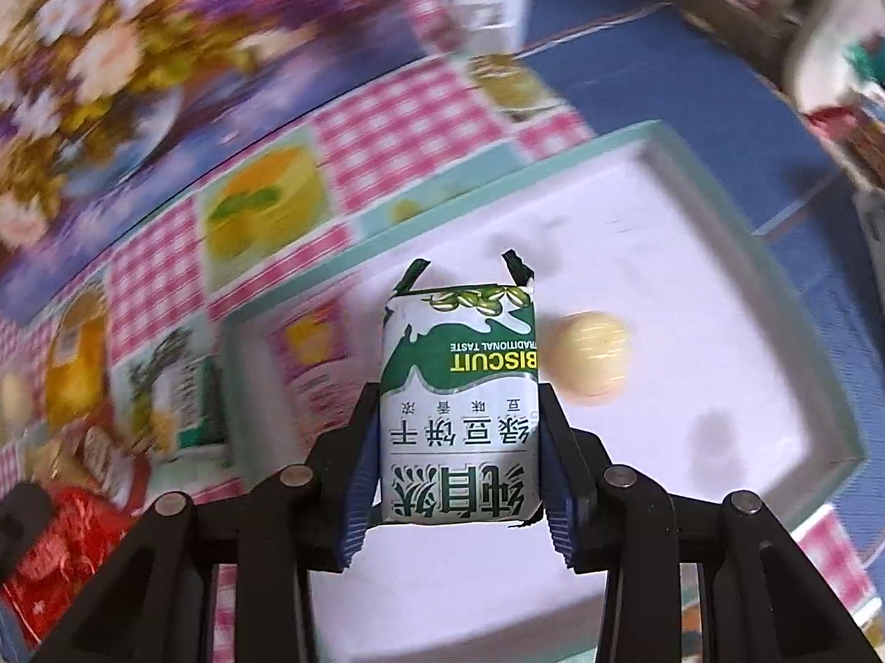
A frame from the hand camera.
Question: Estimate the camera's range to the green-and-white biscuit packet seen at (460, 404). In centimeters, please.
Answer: The camera is 10.1 cm from the green-and-white biscuit packet seen at (460, 404).

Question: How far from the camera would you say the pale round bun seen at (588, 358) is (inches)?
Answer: Roughly 7.0 in from the viewpoint.

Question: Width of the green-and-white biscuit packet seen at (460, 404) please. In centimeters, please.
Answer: That'd be about 3.9 cm.

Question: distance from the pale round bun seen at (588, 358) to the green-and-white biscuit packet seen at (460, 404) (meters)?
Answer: Around 0.095 m, point to point.

